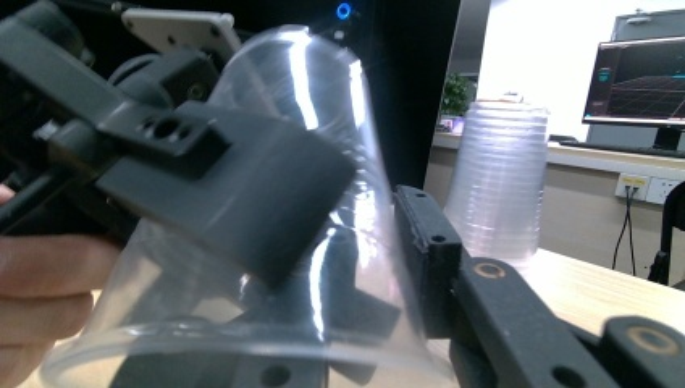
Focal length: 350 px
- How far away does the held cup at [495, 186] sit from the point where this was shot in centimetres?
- 21 cm
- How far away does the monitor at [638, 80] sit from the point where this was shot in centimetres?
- 148 cm
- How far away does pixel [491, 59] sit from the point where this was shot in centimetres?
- 330 cm
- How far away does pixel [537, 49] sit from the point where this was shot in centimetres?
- 300 cm
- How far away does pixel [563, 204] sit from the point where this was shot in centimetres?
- 137 cm
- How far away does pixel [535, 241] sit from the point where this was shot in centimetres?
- 22 cm
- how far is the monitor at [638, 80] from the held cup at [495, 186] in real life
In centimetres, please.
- 180 cm
